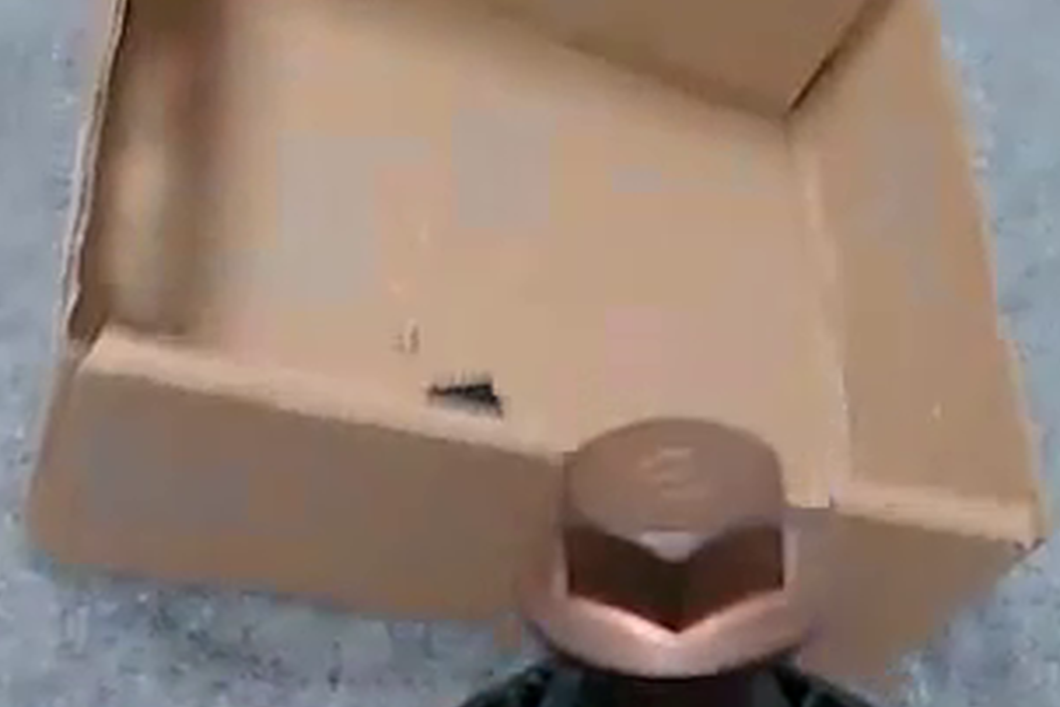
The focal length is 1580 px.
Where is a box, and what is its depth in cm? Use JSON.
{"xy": [530, 127], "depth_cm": 40.9}
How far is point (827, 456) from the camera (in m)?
0.38
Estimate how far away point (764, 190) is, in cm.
42.7
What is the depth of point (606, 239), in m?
0.40
